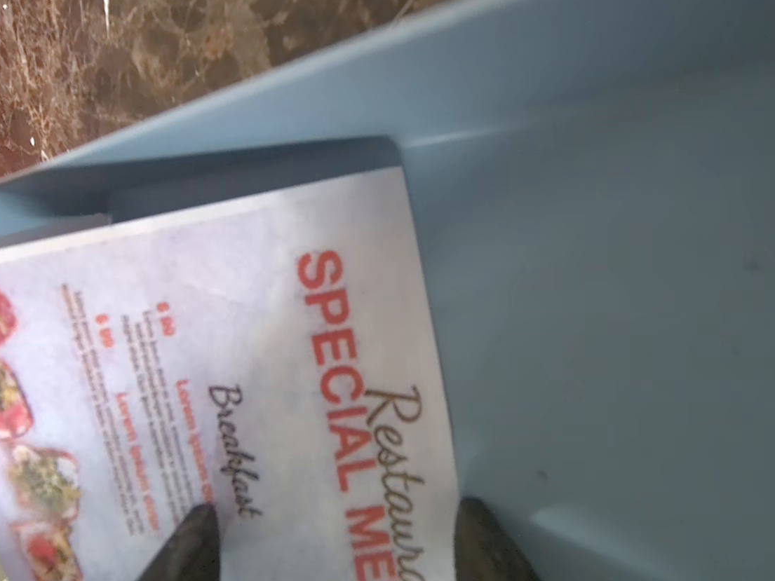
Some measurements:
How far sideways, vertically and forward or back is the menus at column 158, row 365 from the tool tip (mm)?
left: 35 mm, up: 30 mm and forward: 10 mm
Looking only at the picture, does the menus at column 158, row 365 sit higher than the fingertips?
yes
